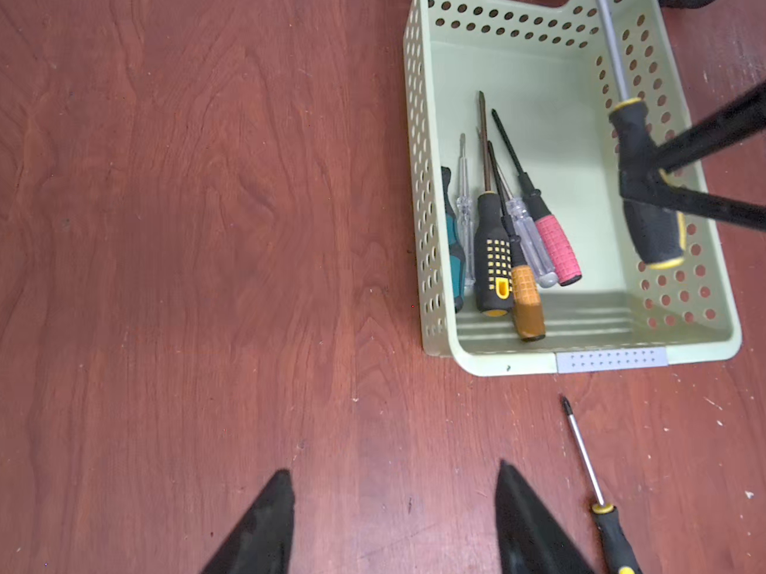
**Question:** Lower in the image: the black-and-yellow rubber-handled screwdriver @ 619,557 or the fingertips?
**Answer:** the black-and-yellow rubber-handled screwdriver @ 619,557

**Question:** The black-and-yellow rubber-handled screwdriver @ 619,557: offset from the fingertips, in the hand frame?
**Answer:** right by 0.152 m, down by 0.213 m and forward by 0.091 m

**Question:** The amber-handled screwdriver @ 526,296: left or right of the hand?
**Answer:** right

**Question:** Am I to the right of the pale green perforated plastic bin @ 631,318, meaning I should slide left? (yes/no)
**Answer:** no

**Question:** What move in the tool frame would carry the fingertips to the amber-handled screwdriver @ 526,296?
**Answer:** right by 0.097 m, down by 0.079 m and forward by 0.195 m

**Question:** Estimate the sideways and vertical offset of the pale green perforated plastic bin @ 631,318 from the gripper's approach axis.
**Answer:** right by 0.197 m and down by 0.112 m

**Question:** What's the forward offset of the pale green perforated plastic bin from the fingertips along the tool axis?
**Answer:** about 0.214 m

